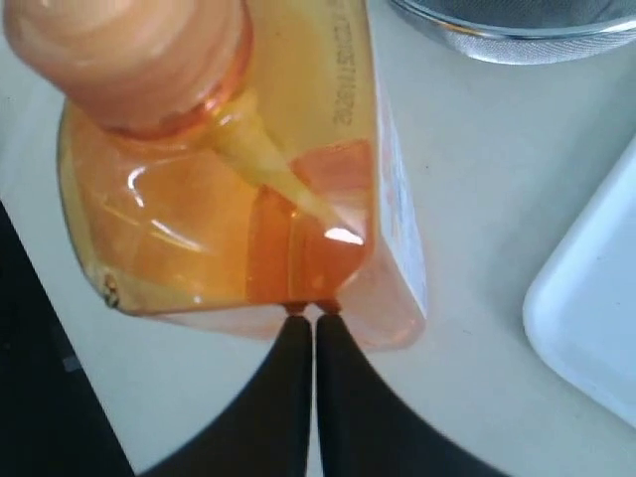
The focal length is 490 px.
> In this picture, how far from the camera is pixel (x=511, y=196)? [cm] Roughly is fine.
Roughly 27 cm
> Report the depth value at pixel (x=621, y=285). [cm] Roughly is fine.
Roughly 24 cm
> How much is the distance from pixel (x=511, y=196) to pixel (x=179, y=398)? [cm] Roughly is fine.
Roughly 22 cm
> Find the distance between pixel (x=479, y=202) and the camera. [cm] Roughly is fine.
Roughly 28 cm
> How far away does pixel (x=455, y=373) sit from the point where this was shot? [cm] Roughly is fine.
Roughly 25 cm
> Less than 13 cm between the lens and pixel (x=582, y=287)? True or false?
False
